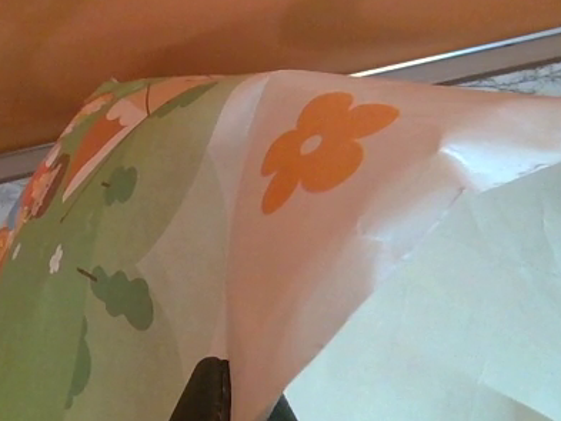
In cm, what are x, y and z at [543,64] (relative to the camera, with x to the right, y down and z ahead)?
(20.0, -11.2, 44.4)

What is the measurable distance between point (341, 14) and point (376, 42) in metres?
0.043

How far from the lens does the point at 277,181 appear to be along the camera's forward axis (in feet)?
0.346

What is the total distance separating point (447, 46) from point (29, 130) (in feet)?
1.150

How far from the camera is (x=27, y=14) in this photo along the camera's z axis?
35.2 cm

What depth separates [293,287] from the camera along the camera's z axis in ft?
0.288

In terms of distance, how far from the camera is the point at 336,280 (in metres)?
0.083

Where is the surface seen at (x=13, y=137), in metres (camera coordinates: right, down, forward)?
(-0.224, -0.061, 0.445)

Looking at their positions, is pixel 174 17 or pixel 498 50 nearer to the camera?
pixel 174 17

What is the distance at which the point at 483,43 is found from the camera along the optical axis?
0.466 m

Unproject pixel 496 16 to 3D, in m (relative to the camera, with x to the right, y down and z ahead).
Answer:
(0.168, -0.152, 0.450)

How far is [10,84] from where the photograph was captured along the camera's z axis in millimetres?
398

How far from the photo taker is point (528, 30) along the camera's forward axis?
470mm

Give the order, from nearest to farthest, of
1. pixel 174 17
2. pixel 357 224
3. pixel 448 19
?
pixel 357 224, pixel 174 17, pixel 448 19

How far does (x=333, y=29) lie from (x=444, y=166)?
362 millimetres

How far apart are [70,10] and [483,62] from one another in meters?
0.315

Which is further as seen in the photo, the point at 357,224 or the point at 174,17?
the point at 174,17

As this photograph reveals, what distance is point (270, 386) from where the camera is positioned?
3.07 inches

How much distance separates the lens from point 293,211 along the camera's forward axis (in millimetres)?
97

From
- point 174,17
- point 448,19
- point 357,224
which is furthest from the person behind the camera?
point 448,19

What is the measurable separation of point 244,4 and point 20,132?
21.3 cm

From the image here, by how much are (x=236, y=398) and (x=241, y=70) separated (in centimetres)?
38.9
